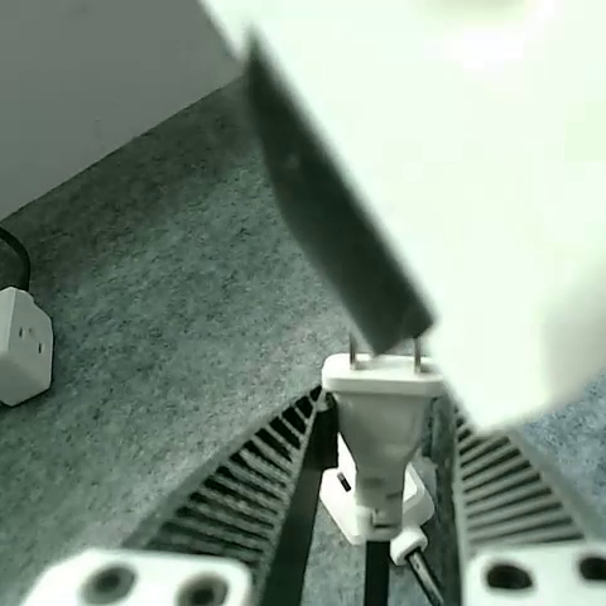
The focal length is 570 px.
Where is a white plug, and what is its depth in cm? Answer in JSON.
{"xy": [17, 337], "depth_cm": 24.5}
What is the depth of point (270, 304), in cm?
26.7
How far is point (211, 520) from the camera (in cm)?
8.3
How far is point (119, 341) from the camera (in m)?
0.27
